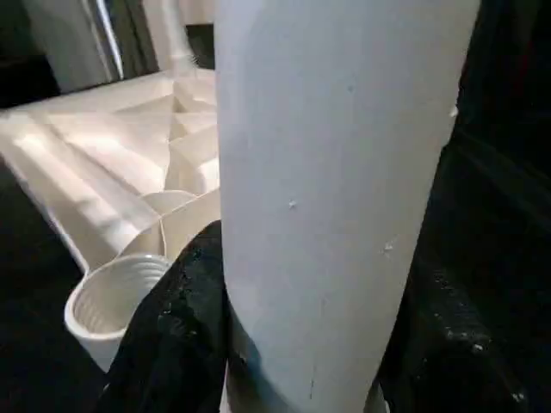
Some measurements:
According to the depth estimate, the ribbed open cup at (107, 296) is 17.0cm from the camera.
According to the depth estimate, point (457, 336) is 6.2cm from the camera.
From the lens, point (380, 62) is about 4.8cm away.
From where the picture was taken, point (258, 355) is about 7.4cm away.
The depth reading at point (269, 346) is 7.2cm.
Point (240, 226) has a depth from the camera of 6.6cm.
